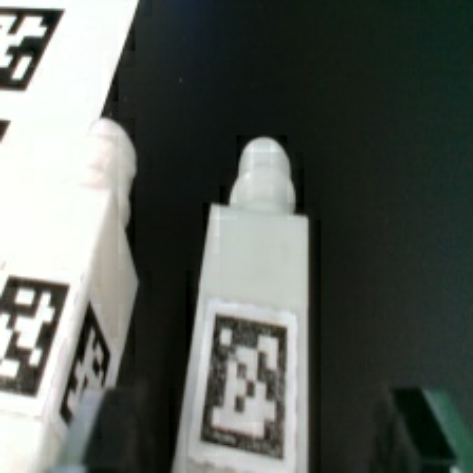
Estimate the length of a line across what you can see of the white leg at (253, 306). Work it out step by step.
Actual size ≈ 3.0 cm
Edges: (196, 304), (308, 309)
Size in pixels = √((308 - 196)² + (309 - 304)²) = 112 px
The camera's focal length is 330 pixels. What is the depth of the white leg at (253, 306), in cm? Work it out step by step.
Depth = focal length · actual size / size in pixels = 330 · 3.0 / 112 = 8.8 cm
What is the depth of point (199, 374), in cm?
8.2
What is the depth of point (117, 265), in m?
0.111
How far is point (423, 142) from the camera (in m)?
0.154
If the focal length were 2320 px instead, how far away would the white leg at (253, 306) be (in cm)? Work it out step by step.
Depth = focal length · actual size / size in pixels = 2320 · 3.0 / 112 = 62.1 cm
